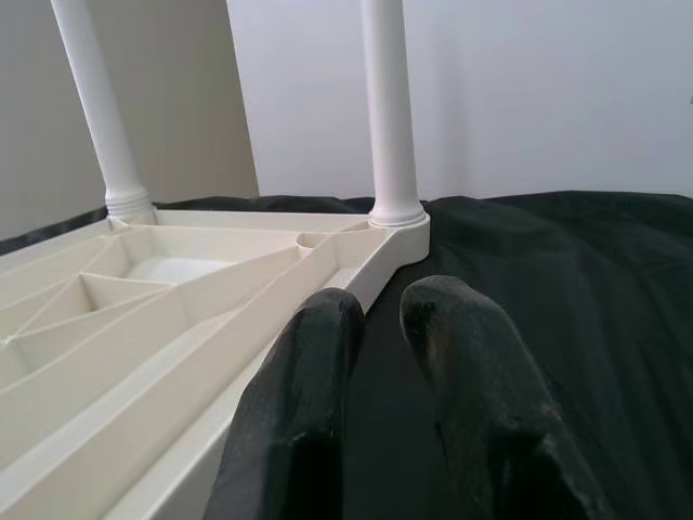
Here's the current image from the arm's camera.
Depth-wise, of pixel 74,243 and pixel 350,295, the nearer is pixel 350,295.
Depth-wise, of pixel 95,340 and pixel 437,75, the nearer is pixel 95,340.
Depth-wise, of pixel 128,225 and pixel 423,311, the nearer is pixel 423,311.
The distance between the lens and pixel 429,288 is 90 millimetres.
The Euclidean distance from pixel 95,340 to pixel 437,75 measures 479 millimetres.
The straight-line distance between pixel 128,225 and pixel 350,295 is 456 millimetres.
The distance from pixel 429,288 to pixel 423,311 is 6 millimetres.
